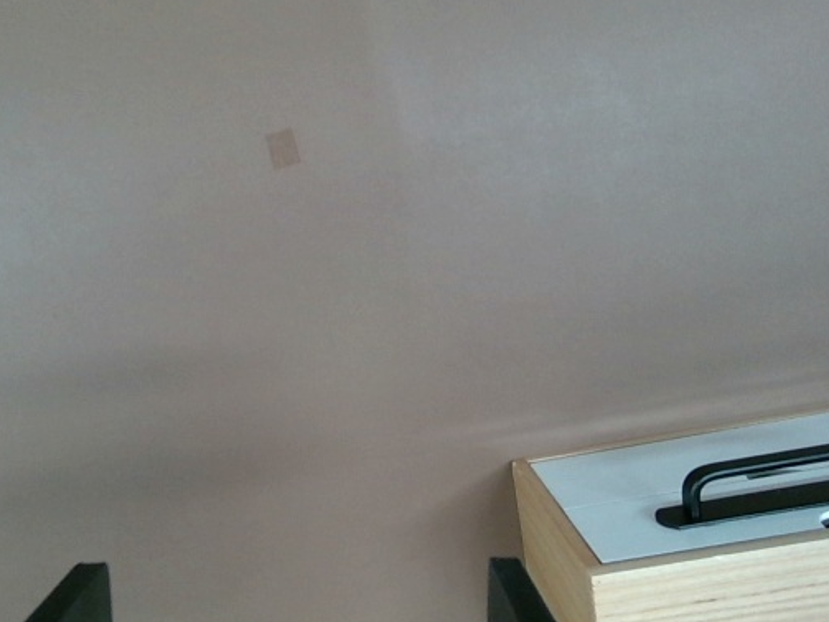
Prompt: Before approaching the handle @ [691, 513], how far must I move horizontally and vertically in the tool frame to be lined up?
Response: right by 24.1cm, then down by 8.2cm

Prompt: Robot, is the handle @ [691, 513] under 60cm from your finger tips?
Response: yes

